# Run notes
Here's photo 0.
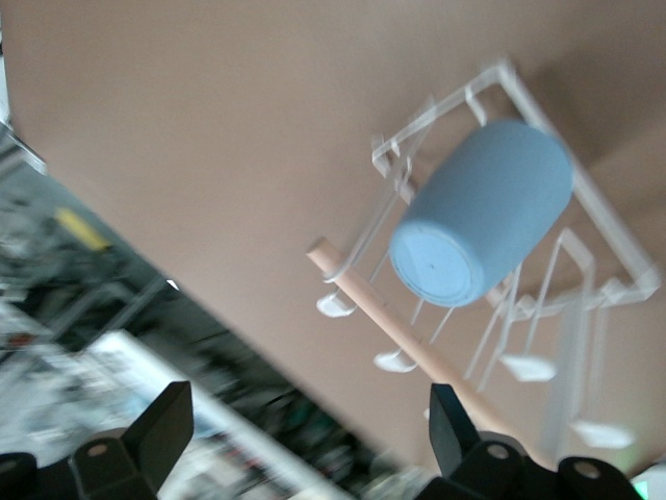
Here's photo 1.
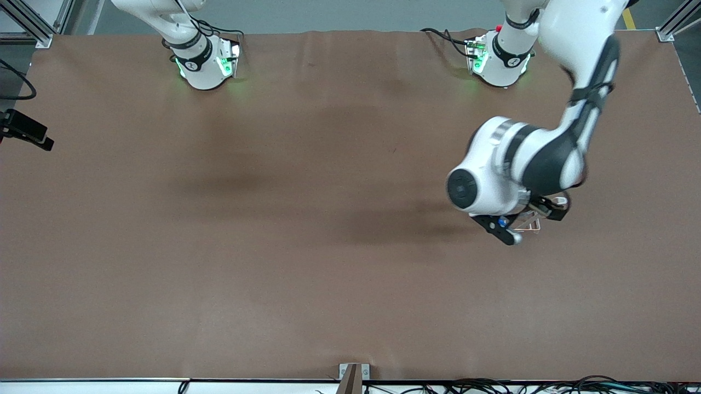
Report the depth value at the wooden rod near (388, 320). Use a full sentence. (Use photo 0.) The photo places the wooden rod near (388, 320) at a depth of 22.4 cm.
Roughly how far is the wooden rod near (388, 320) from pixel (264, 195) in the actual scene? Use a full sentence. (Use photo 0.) The segment joining the wooden rod near (388, 320) and pixel (264, 195) has a length of 31.0 cm.
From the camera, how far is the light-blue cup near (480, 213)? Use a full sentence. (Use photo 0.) The photo places the light-blue cup near (480, 213) at a depth of 18.1 cm.
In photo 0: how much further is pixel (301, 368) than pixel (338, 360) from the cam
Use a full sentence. Taking pixel (338, 360) as the reference, pixel (301, 368) is farther away by 11.6 cm.
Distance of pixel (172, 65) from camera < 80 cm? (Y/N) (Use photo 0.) Y
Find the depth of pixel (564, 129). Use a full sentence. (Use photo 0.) Judging by eye, pixel (564, 129) is 28.0 cm from the camera.
